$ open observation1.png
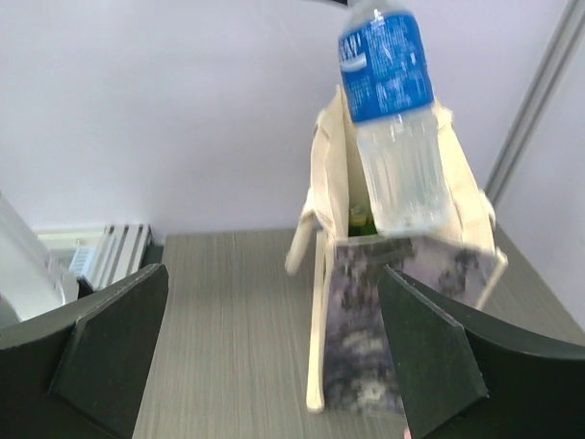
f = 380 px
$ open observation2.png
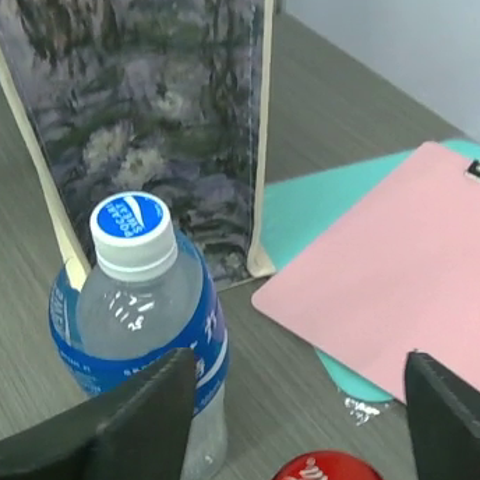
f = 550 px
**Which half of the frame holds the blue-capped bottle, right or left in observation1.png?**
Right

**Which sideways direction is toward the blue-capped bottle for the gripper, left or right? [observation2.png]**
Left

